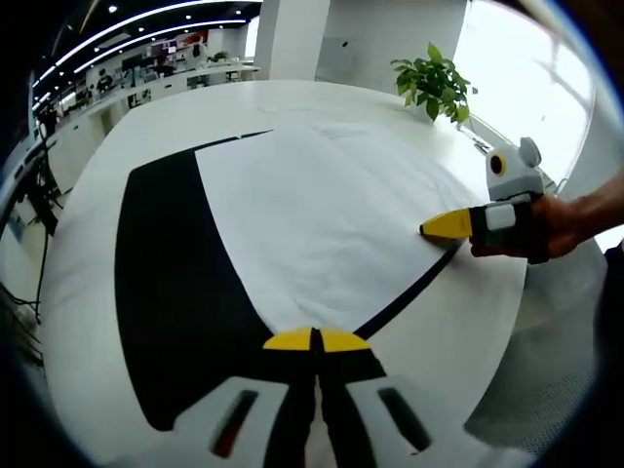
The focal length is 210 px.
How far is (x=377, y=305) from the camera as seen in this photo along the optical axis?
0.138 m

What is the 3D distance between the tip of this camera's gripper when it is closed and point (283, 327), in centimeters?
2.4

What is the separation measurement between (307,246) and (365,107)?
0.618m

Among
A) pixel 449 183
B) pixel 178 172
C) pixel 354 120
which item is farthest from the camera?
pixel 354 120

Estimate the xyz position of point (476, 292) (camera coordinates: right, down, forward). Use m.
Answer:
(0.171, 0.061, 0.161)

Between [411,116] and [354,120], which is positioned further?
[411,116]

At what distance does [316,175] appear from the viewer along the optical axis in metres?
0.229

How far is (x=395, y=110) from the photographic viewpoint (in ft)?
2.212

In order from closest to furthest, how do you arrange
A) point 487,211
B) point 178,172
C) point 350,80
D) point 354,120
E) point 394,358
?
point 394,358 < point 487,211 < point 178,172 < point 354,120 < point 350,80

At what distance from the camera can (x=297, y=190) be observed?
207 millimetres

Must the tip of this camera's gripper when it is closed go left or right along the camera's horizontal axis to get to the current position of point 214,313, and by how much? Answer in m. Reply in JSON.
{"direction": "left", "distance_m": 0.070}

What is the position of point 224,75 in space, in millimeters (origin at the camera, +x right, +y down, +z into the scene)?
(-1922, -3399, 3099)

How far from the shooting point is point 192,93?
56.9 centimetres

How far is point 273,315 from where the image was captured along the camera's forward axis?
0.406 ft

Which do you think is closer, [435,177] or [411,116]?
[435,177]

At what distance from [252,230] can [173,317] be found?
0.096 meters

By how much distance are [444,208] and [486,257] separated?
0.090 m

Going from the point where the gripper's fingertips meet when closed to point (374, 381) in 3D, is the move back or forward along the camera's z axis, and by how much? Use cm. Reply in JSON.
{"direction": "back", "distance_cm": 6.1}

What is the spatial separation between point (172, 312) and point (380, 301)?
151mm

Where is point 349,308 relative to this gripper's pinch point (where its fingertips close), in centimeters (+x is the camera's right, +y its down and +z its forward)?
(2.1, -0.7, 1.9)

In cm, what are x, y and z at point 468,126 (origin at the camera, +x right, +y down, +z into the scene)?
(172.6, -121.2, 157.6)

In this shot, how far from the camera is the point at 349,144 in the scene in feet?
0.971

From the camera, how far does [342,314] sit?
131 millimetres

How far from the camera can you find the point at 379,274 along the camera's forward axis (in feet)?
0.505

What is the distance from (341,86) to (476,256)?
113.7 centimetres

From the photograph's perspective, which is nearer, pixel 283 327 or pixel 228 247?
pixel 283 327

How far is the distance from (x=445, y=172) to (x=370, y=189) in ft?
0.665
